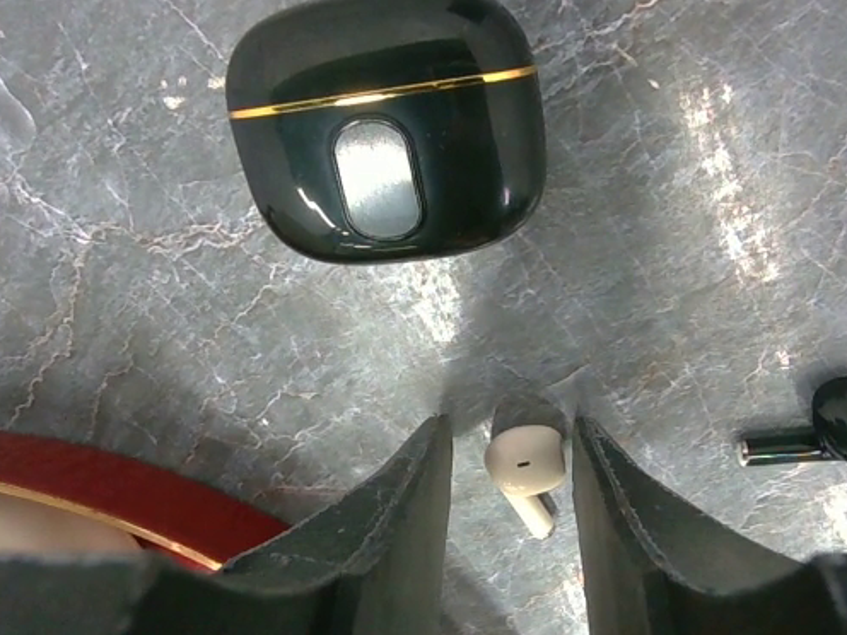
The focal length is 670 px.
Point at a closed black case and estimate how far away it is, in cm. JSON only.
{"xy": [388, 118], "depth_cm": 10.6}
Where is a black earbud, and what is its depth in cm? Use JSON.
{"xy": [834, 427], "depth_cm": 13.4}
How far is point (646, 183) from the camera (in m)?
0.13
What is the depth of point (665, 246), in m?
0.13
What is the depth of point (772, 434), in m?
0.15
